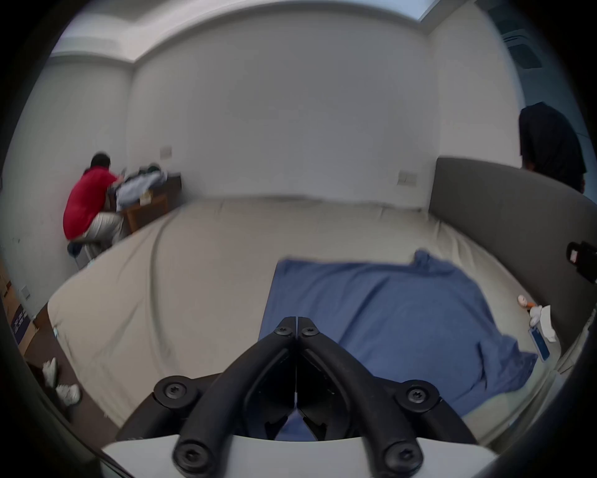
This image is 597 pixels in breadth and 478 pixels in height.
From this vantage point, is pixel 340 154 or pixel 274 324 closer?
pixel 274 324

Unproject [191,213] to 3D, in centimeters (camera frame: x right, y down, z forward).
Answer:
(-70.0, -17.6, 101.0)

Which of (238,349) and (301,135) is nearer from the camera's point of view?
(238,349)

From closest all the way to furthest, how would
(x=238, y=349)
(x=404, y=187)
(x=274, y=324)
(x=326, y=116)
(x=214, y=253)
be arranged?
(x=238, y=349), (x=274, y=324), (x=214, y=253), (x=326, y=116), (x=404, y=187)

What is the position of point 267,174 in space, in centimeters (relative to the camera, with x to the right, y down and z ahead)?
(-24.6, -51.9, 133.2)

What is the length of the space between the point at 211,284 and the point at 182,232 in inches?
18.35

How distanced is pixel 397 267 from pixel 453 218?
879mm

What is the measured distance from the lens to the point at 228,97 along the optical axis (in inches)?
41.94

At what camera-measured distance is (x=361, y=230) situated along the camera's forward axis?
82.0cm

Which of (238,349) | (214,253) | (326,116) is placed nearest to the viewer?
(238,349)

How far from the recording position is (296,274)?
0.49 meters

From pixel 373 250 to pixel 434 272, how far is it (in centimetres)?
24.7

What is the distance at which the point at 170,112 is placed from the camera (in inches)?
43.52

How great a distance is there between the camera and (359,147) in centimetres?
117.2

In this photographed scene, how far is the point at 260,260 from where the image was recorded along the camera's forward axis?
0.56 meters

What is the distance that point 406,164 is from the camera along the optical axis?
1.17 m

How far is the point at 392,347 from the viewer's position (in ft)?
0.91

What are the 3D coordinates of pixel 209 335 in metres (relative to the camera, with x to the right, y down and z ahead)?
(-0.179, 0.193, 0.294)

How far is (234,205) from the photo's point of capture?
3.760 feet

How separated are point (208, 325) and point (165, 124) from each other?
191.8cm

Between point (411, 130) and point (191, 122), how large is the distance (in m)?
1.87

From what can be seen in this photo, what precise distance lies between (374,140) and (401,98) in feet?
1.53

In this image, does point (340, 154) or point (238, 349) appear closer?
point (238, 349)
